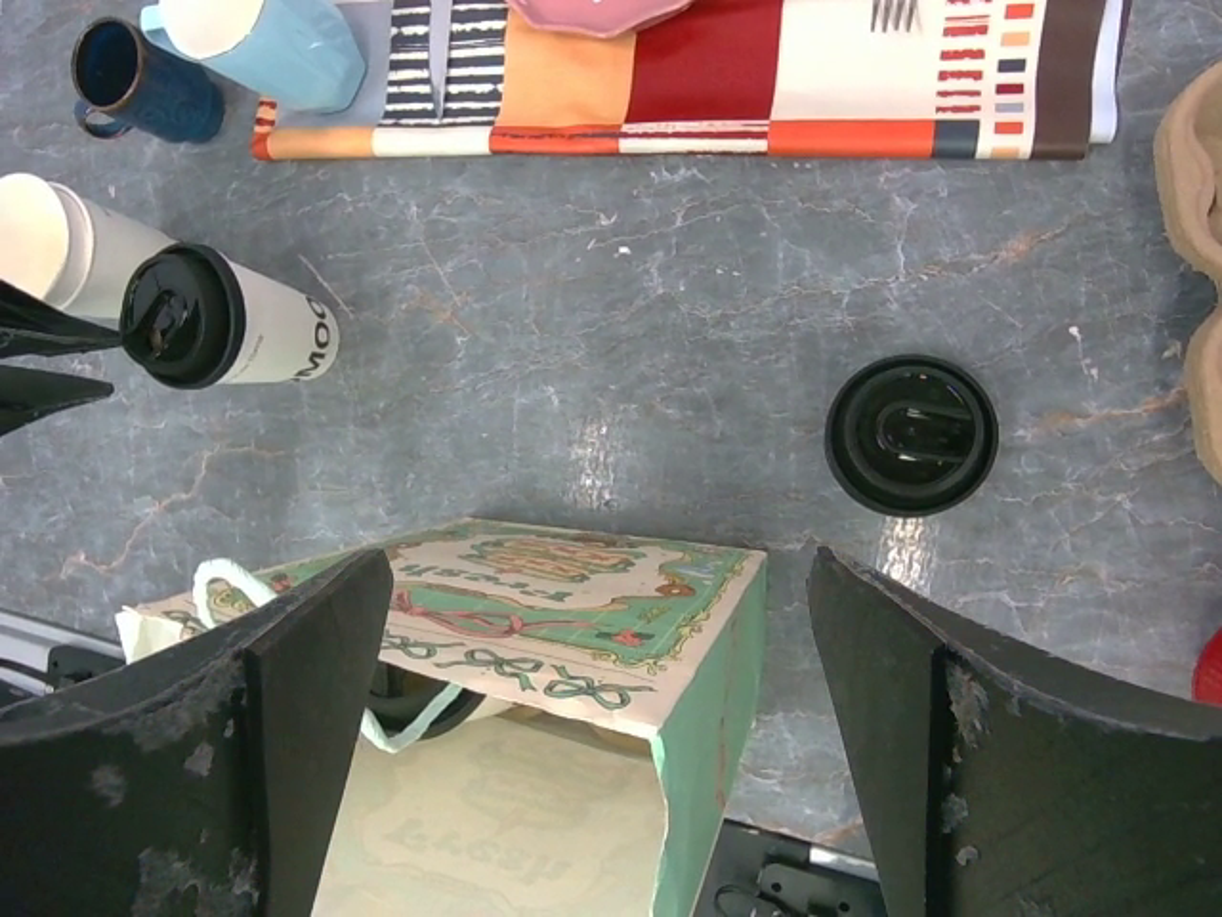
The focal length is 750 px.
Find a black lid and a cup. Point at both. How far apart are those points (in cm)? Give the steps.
Black lid: pixel (909, 444), depth ~ 39.7 cm
Cup: pixel (205, 323), depth ~ 43.4 cm
Difference across the image ~ 40.3 cm
Depth difference = 43.4 - 39.7 = 3.7 cm
Distance = sqrt(difference across the image**2 + depth difference**2) = sqrt(40.3**2 + 3.7**2) = 40.5 cm
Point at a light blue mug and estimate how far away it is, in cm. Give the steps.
Location: (291, 48)
Edge pixels: (180, 56), (361, 56)
Size in the image = 361 - 180 = 181 px
Physical size ~ 11.8 cm
Depth = focal length * physical size / size in the image = 750 * 11.8 / 181 = 48.9 cm
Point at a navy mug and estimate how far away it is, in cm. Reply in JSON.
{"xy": [128, 81], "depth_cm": 54.8}
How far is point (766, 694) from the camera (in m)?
0.465
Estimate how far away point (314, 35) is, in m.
0.476
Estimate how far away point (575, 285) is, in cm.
49.8
